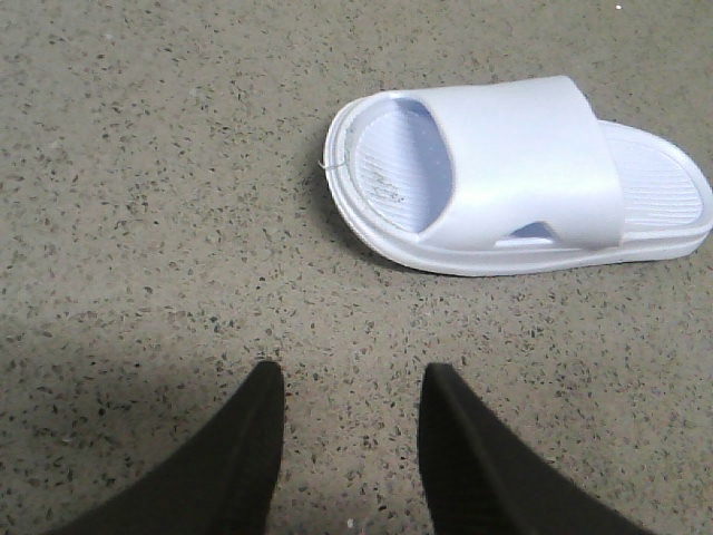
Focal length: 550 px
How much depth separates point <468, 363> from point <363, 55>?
6.5 centimeters.
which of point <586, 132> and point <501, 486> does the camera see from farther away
Point <586, 132>.
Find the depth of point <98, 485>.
17.1 centimeters.
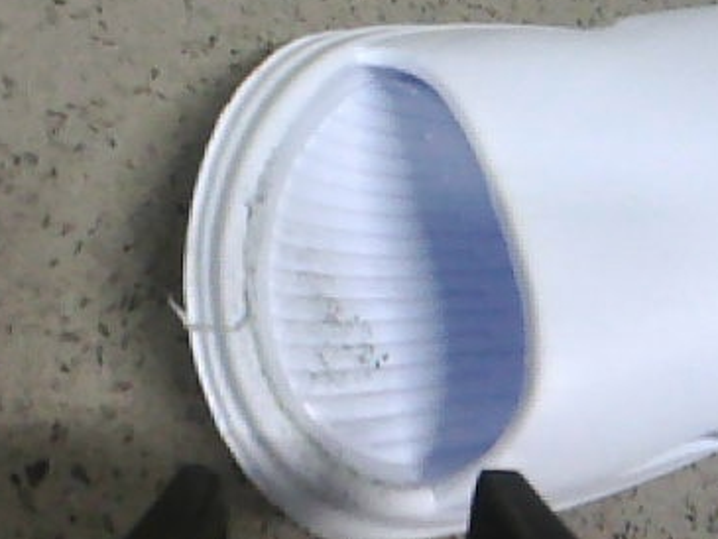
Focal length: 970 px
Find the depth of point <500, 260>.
16.8 centimeters.
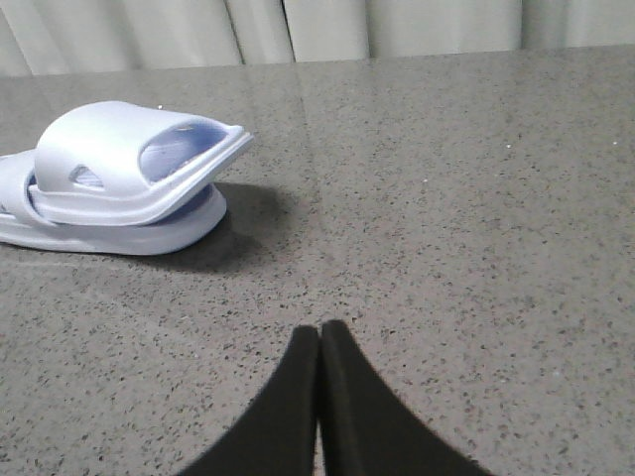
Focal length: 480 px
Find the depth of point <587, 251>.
27.9 centimeters.
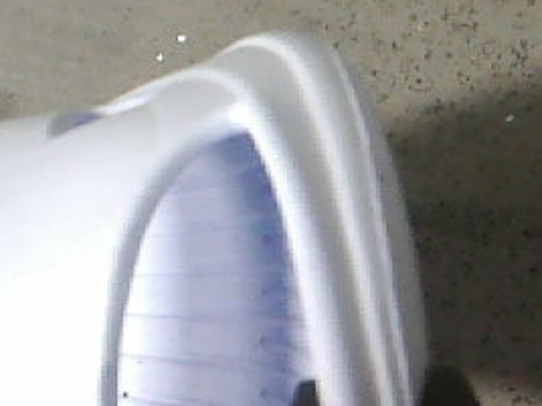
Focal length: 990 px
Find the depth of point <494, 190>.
31.7 centimeters.
